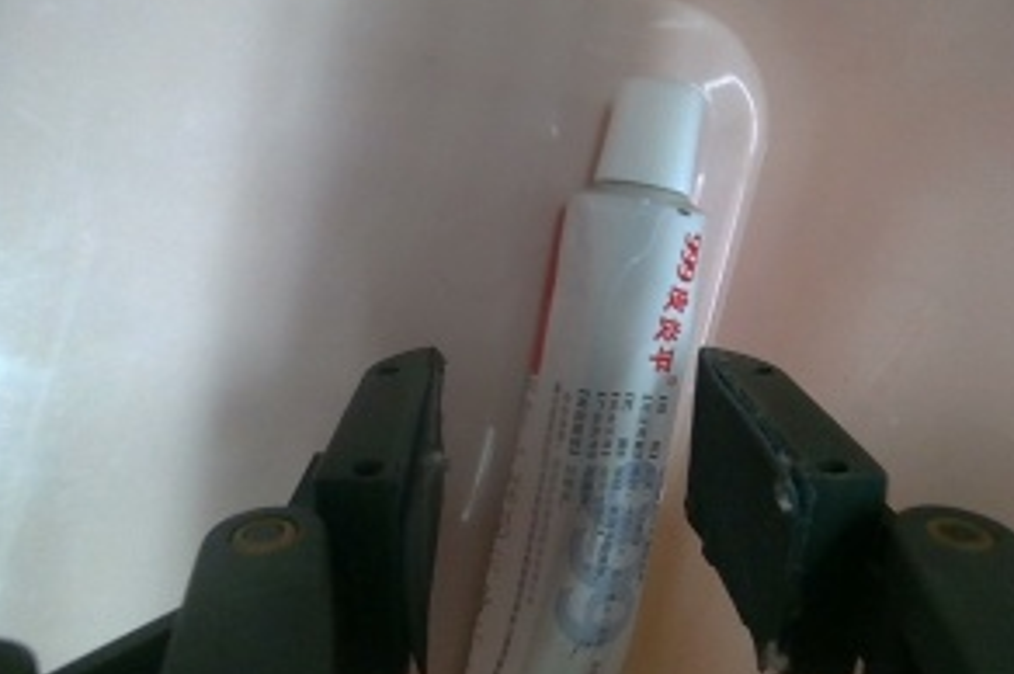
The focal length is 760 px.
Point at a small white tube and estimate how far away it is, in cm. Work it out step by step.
Location: (571, 554)
Edges: (524, 421), (669, 453)
Apparent size = √((669 − 524)² + (453 − 421)²) = 148 px
Physical size ≈ 2.4 cm
Distance from the camera = focal length × physical size ÷ apparent size = 760 × 2.4 ÷ 148 = 12.3 cm
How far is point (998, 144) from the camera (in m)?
0.096
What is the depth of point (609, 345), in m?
0.116
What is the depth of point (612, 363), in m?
0.116
